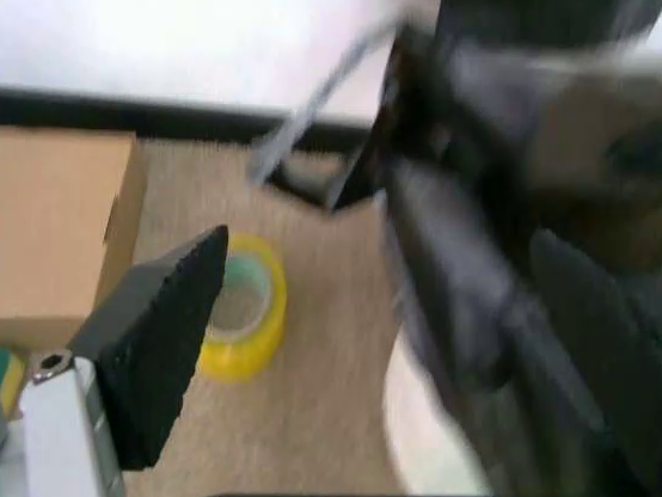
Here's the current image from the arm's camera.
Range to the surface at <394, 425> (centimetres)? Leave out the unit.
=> 38.8
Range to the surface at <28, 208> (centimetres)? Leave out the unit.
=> 40.3
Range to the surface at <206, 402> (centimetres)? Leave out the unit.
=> 41.1
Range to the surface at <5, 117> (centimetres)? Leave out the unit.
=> 47.5
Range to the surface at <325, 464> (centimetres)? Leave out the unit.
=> 39.6
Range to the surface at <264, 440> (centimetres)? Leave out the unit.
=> 40.0
